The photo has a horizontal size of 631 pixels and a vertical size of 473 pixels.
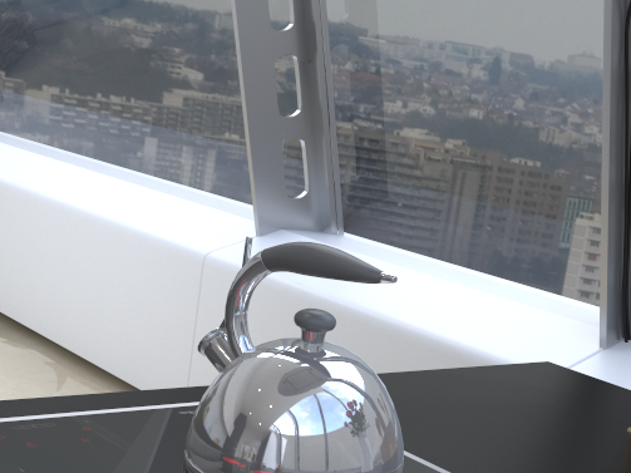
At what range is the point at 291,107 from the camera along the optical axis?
4167 mm

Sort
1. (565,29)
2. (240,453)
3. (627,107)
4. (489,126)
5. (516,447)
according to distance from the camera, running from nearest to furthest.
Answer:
(240,453)
(516,447)
(627,107)
(565,29)
(489,126)

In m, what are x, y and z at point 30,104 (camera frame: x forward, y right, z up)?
(5.95, -1.46, 0.67)

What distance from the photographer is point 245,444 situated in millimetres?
1028

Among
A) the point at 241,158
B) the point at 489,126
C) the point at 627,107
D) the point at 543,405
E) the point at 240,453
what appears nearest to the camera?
the point at 240,453

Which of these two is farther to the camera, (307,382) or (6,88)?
(6,88)

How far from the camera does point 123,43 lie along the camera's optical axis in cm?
503

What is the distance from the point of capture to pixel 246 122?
3.87 metres

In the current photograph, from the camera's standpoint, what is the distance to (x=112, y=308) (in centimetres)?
434

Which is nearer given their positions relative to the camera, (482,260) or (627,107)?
(627,107)

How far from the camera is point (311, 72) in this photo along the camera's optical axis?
13.0 ft

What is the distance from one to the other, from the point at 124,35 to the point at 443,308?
2.41 metres

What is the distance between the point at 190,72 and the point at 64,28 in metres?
1.07

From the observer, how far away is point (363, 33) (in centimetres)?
375

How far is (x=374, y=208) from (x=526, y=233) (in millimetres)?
712

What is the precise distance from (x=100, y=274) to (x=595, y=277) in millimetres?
2050

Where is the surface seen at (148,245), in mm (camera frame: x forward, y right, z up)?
(4151, -607, -35)

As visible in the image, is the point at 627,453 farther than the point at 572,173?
No

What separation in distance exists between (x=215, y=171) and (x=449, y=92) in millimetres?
1482

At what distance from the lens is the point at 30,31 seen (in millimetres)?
5727

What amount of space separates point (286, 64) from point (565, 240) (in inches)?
53.7

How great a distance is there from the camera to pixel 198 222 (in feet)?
13.8

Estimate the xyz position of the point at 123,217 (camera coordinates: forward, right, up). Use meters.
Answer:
(4.38, -0.73, 0.07)
